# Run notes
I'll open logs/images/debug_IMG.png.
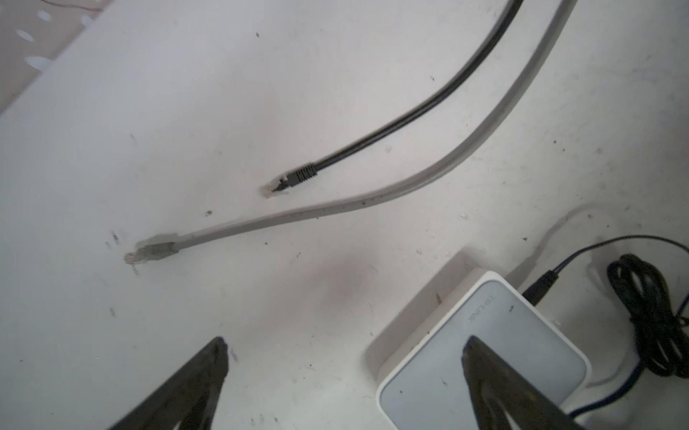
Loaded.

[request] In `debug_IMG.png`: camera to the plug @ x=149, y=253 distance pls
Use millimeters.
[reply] 200
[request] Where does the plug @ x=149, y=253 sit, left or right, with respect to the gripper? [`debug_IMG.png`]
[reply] left
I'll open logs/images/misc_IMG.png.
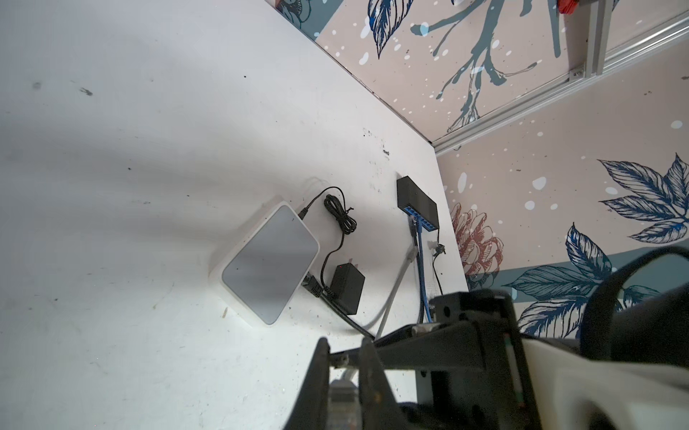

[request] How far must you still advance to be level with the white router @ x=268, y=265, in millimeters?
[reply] 122
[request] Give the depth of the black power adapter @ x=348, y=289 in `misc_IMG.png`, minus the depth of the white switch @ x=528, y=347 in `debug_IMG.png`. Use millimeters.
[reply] 156
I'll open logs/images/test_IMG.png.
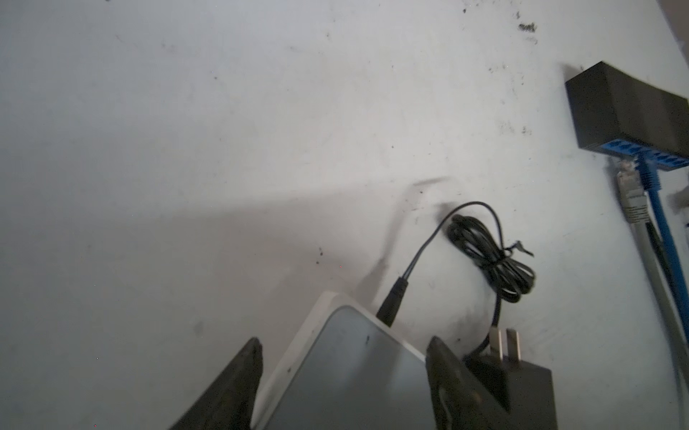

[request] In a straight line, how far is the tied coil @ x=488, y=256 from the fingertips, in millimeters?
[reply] 108
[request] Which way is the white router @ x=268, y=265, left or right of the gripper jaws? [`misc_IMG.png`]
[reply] left
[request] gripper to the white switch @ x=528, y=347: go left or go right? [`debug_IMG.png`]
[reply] right
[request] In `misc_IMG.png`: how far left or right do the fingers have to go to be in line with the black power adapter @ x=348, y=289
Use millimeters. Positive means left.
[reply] -10
